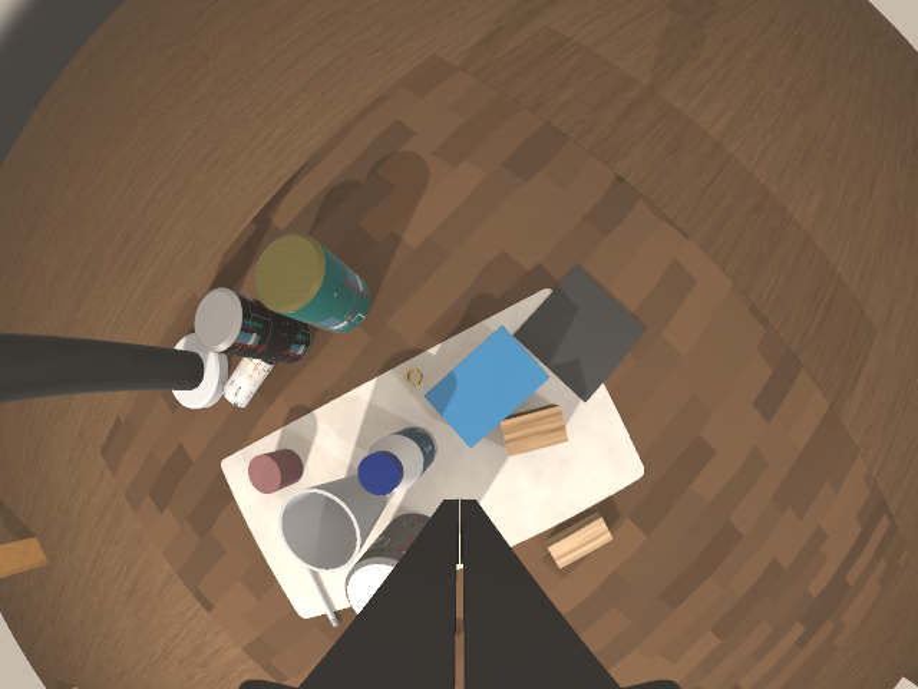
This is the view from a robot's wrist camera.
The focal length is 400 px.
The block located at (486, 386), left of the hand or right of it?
right
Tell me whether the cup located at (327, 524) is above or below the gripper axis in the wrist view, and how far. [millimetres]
down: 105 millimetres
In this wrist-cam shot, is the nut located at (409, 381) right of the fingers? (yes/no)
no
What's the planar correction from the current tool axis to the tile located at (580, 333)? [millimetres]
right: 117 millimetres and up: 74 millimetres
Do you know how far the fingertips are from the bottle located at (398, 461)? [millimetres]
127 millimetres
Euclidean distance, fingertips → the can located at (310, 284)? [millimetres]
209 millimetres
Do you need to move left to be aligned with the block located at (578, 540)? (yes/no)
no
